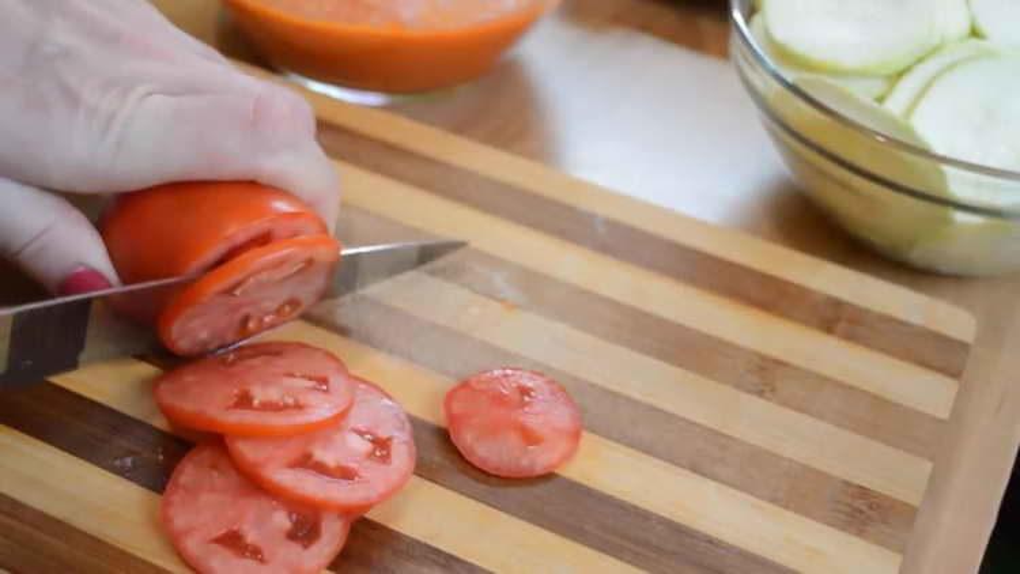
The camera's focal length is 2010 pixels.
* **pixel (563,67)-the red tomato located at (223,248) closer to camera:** The red tomato located at (223,248).
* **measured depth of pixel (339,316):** 715 mm.
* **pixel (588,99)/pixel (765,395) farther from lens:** Pixel (588,99).
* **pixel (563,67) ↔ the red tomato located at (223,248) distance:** 266 mm.
